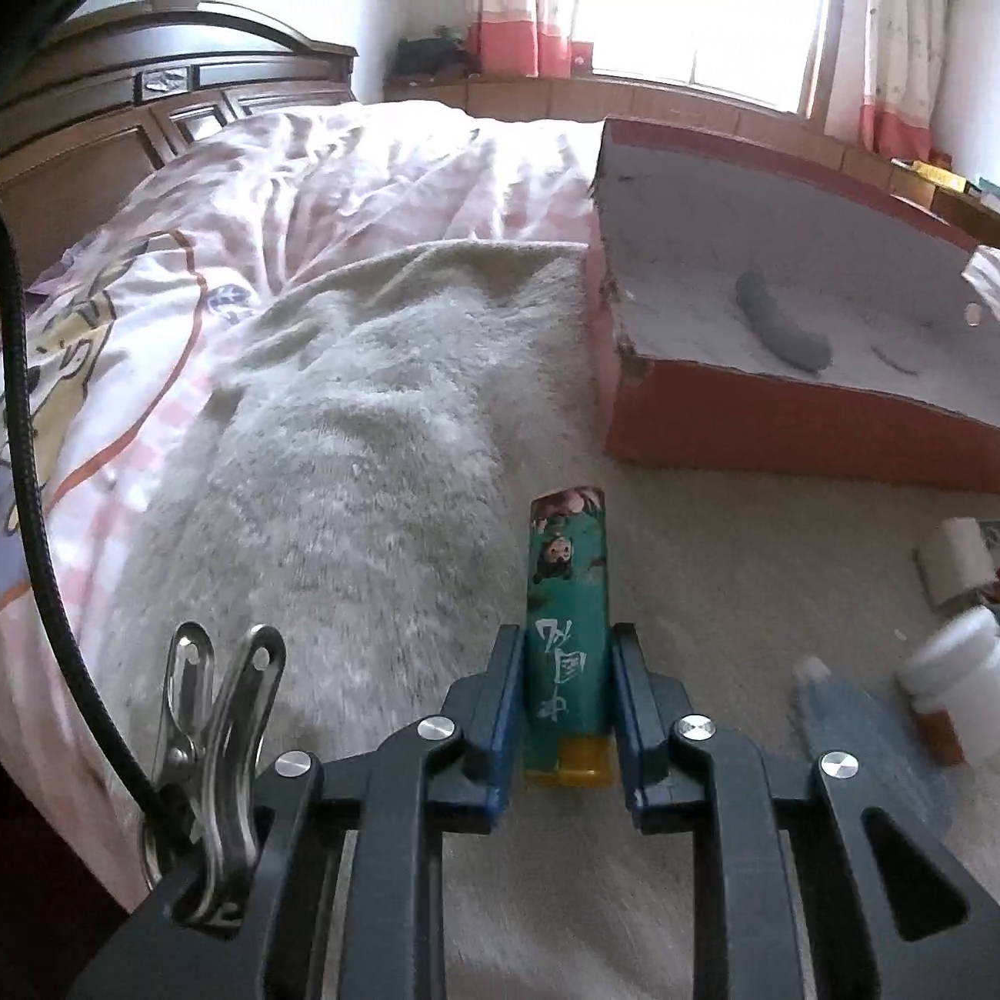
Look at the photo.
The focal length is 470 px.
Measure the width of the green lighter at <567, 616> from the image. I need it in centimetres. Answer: Approximately 2 centimetres
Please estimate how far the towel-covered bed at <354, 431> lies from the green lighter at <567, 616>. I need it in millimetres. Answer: Approximately 99 millimetres
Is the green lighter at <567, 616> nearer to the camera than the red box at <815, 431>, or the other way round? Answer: The green lighter
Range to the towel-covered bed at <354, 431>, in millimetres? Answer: Approximately 151 millimetres
